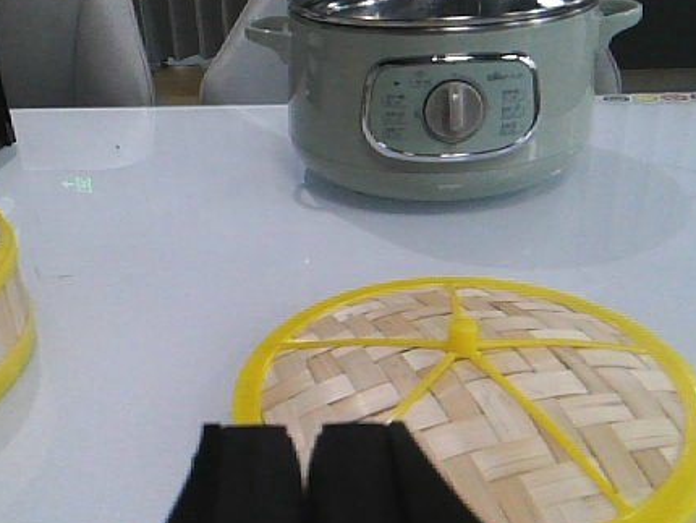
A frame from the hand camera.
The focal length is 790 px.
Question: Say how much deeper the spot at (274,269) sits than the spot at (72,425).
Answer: About 14.3 cm

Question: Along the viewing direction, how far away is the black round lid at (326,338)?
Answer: I don't see any black round lid in this image.

